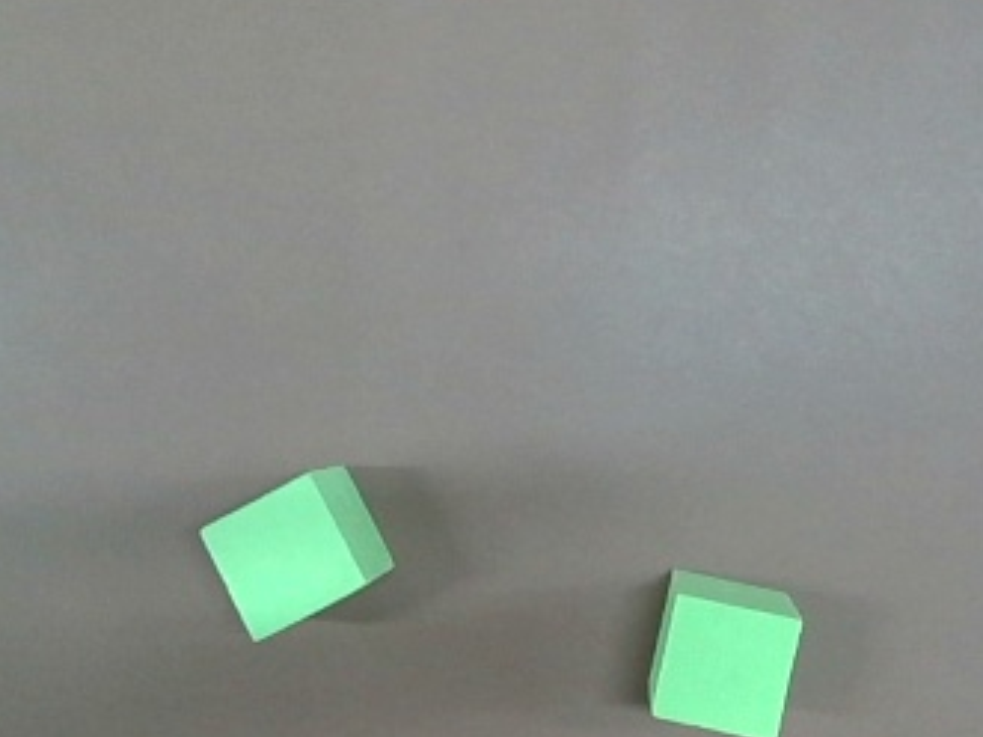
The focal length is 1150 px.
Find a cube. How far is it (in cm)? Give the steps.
Position in the image: (732, 634)
Edges: (709, 727), (740, 585)
Span in the image = sqrt((740 - 709)^2 + (727 - 585)^2) = 145 px
True span: about 6.8 cm
Distance = focal length * true span / span in the image = 1150 * 6.8 / 145 = 53.9 cm
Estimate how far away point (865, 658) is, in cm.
58.9
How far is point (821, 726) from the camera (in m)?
0.590
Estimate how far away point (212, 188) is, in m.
0.584
